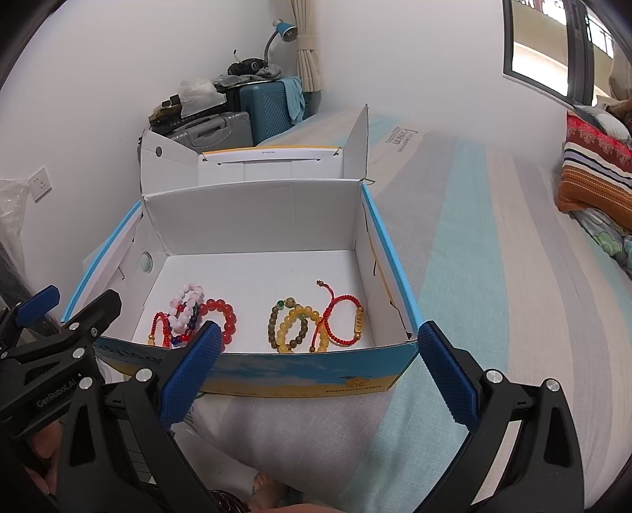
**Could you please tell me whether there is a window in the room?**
Yes, there is.

**If I'm looking through this camera, how far away is the bed at (x=494, y=276) in inches? Digits only.**
13.2

**Is it the case that the spot at (x=274, y=419) is closer to the camera than the spot at (x=330, y=84)? Write 1 for yes and 0 for no.**
1

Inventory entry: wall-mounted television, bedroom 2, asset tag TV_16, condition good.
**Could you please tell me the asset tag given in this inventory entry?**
The asset tag is TV_16.

**What is the direct line distance between the spot at (x=386, y=440) and the open box at (x=253, y=221) in inches? Digits only.**
12.7

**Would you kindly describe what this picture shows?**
An open white-lined box with several beaded bracelets inside sits at the edge of a bed with a striped cover, with black and blue gripper jaws in the foreground and suitcases by the wall behind.

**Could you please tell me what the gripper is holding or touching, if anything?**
The gripper does not appear to be holding anything, as its blue-padded jaws are open.

